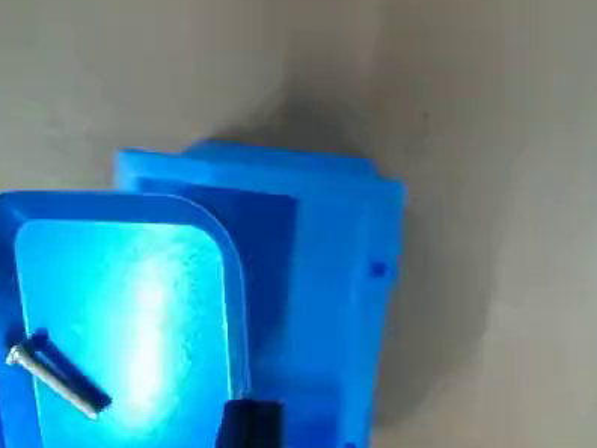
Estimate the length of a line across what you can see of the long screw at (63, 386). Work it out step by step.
Physical size ~ 3.9 cm
Edge pixels: (10, 351), (100, 411)
Size in pixels = sqrt((100 - 10)**2 + (411 - 351)**2) = 108 px
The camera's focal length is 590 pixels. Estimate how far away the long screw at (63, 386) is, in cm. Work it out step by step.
Distance from the camera = focal length * physical size / size in pixels = 590 * 3.9 / 108 = 21.3 cm
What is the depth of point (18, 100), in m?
0.31
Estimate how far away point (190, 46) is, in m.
0.29
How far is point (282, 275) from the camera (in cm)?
31.7
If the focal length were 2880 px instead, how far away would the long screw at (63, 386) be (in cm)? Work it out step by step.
Distance from the camera = focal length * physical size / size in pixels = 2880 * 3.9 / 108 = 104.0 cm
